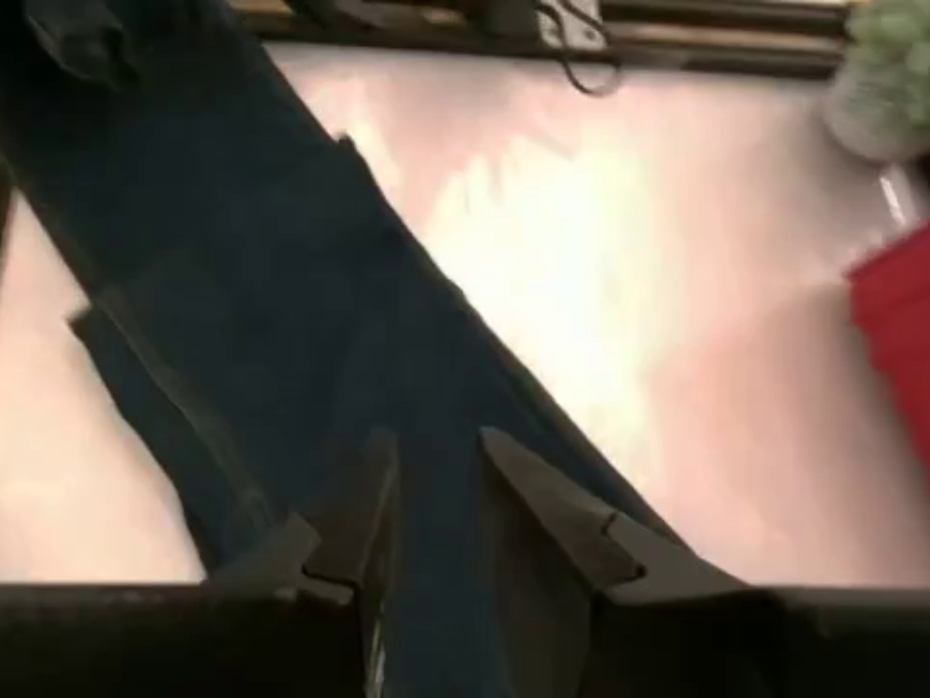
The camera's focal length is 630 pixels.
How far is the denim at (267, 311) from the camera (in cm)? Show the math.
Physical size ~ 21.9 cm
Edges: (130, 424), (391, 209)
Apparent size = sqrt((391 - 130)**2 + (424 - 209)**2) = 338 px
Depth = focal length * physical size / apparent size = 630 * 21.9 / 338 = 40.8 cm
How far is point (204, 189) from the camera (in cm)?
43.7
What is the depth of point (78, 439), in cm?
37.8
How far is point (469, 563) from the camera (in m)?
0.368
